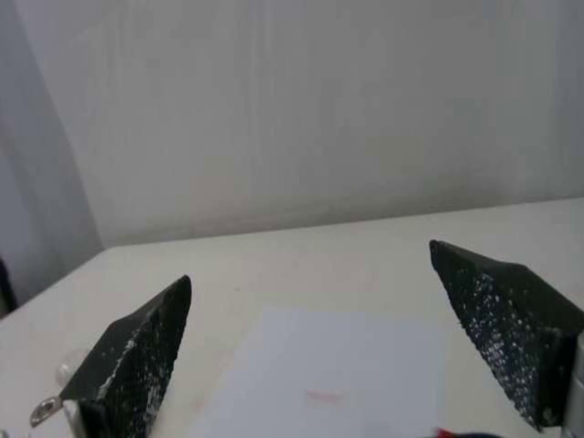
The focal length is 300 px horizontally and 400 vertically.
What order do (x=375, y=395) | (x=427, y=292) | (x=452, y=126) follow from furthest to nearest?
(x=452, y=126) > (x=427, y=292) > (x=375, y=395)

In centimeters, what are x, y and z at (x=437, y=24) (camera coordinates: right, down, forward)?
(20.5, -20.8, 41.2)

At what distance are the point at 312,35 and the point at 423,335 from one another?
37.0 cm

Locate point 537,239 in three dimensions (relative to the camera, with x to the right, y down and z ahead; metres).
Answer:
(0.313, 0.017, 0.373)

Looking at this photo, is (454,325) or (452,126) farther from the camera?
(452,126)

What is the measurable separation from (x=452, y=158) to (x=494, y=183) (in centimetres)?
6.8

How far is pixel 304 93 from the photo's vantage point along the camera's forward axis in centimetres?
50.9

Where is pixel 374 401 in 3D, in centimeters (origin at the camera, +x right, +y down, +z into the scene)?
(7.0, 11.5, 25.0)

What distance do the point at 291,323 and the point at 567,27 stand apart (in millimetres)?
445

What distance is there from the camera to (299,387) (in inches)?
11.04

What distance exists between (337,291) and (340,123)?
22.8cm

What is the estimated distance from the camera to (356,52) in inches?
18.13

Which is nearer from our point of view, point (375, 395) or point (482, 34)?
point (375, 395)

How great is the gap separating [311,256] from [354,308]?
133 millimetres

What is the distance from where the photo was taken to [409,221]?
48.2 cm

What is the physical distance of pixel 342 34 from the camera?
0.458 metres

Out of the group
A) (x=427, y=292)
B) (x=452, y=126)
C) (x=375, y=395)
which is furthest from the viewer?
(x=452, y=126)

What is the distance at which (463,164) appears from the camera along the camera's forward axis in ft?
1.510

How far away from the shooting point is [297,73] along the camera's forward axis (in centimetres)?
50.1

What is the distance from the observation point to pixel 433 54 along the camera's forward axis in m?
0.426

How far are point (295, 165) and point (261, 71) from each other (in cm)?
13.9

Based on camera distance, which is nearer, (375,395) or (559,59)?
(375,395)

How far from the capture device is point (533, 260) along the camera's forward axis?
34.6 centimetres
